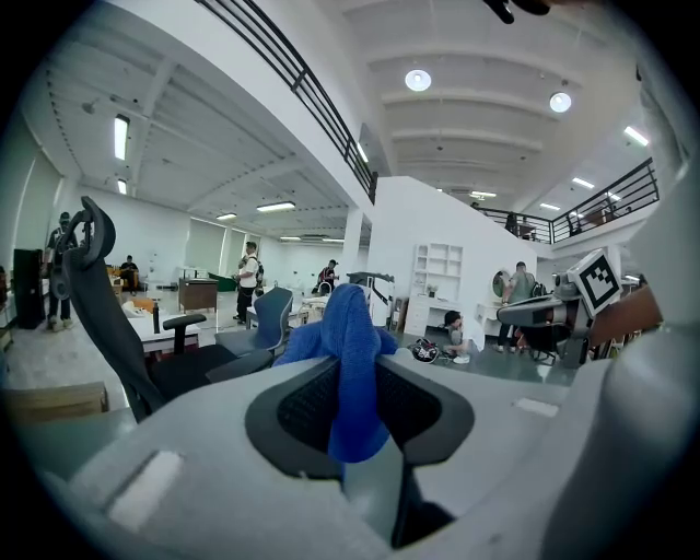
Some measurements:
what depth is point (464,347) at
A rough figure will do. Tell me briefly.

From the viewpoint of this photo, point (464,347) is 1.8 m away.

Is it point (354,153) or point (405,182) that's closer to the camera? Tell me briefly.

Of point (405,182) and point (354,153), the one nearer the lens is point (354,153).

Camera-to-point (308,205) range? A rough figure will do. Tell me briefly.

Point (308,205) is at a depth of 3.9 m.

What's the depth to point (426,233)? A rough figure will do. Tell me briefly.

Along the camera's viewing axis, point (426,233) is 3.5 m out.

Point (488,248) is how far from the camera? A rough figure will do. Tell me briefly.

The range from the camera to point (488,248) is 3.0 m.

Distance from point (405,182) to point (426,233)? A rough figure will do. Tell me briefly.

Going straight from point (426,233) to point (405,182) covers 1.5 m.

